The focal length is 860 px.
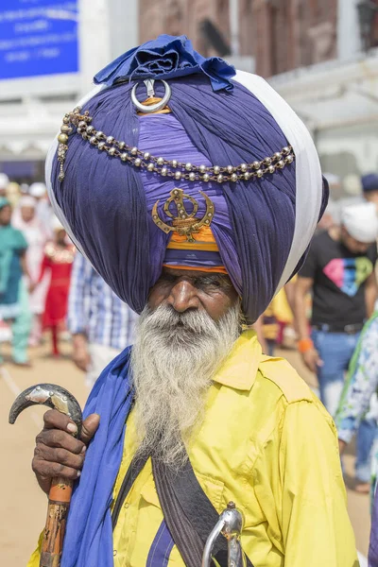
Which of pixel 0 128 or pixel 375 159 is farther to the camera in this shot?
pixel 0 128

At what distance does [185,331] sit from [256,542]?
1.86ft

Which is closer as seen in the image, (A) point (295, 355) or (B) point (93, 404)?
(B) point (93, 404)

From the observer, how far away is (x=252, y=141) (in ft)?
7.04

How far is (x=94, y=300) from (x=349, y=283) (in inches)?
74.2

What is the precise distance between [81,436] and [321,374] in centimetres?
376

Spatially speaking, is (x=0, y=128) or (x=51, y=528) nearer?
(x=51, y=528)

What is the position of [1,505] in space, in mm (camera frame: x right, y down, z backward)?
(-1212, 1431, -5547)

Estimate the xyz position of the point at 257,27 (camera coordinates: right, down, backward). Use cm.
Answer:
(181, -674, -2266)

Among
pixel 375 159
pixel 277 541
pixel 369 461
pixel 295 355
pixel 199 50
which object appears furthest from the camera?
pixel 199 50

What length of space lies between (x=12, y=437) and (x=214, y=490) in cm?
518

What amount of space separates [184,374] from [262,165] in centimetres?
58

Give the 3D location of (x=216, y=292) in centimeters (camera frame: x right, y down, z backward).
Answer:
(7, 2, -230)

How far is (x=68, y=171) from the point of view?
2258 millimetres

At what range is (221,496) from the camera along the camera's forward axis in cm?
209

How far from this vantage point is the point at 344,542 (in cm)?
201

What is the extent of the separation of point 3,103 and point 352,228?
29518 mm

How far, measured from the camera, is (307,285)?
6098 millimetres

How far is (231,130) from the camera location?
213 cm

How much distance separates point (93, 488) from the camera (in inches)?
88.0

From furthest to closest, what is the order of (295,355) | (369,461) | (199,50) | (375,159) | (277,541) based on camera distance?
(199,50) → (375,159) → (295,355) → (369,461) → (277,541)

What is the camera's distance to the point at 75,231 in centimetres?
238

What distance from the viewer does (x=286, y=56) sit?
21.2 m
